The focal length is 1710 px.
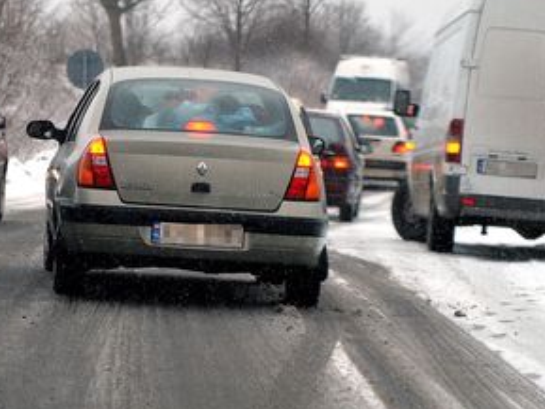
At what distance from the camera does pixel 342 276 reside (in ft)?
47.6

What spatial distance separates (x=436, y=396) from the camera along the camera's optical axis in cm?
804

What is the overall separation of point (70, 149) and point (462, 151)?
579 centimetres

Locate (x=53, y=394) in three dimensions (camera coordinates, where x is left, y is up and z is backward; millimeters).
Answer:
(961, -838, -7472)

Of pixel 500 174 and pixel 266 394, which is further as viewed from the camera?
pixel 500 174

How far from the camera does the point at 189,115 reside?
37.6 ft

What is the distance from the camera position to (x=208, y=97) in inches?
459

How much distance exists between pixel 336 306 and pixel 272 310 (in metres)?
0.70

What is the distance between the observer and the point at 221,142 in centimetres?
1113

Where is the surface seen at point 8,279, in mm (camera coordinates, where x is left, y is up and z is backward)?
(1906, -541, -12273)

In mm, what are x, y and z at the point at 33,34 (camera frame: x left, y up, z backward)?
(5690, 4045, -40699)

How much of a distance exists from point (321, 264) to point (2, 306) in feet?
7.14

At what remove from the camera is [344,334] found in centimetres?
1023

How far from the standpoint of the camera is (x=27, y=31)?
39.3m

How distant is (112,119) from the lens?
11.3 metres

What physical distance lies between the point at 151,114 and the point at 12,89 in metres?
29.7

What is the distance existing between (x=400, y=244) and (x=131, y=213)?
29.6 feet

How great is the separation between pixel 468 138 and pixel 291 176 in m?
5.77

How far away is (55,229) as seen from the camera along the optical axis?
1150cm
